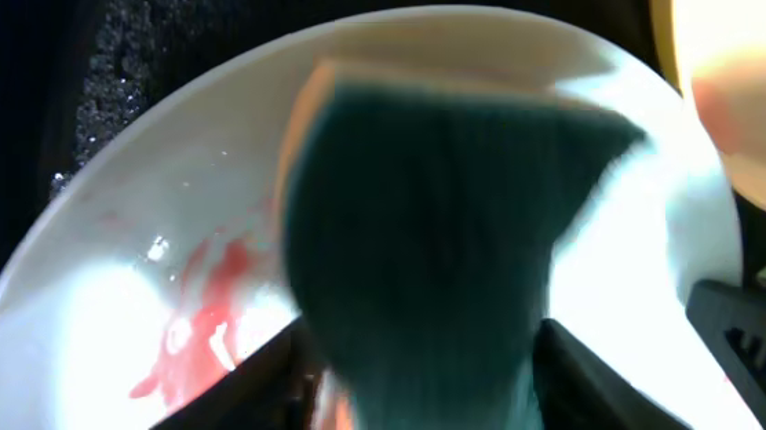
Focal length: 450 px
### The red-smeared mint plate at pixel 134,265 closer than 0.086 m to the fingertips? Return a boolean.
true

